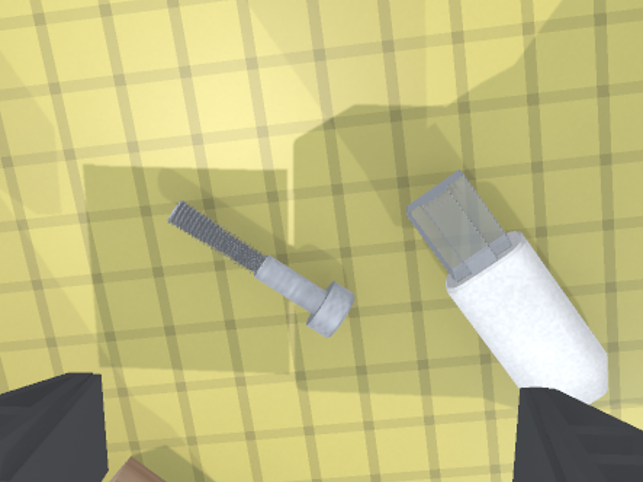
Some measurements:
(1) Give me the range from the camera to the point at (336, 469). Report lengths in centimetres.
Solution: 15.1 centimetres
(2) Give me the range from the camera to the bolt near (270, 272). Report lengths in centimetres.
Solution: 13.4 centimetres
(3) What depth does the camera see the plug near (510, 293) at, in centimetres?
Solution: 12.6 centimetres
(4) How far is the point at (192, 103) from where the picture was taken, in centimetres?
Solution: 13.4 centimetres
(5) What distance separates the point at (472, 145) from the camera, in centimetres?
Solution: 13.1 centimetres
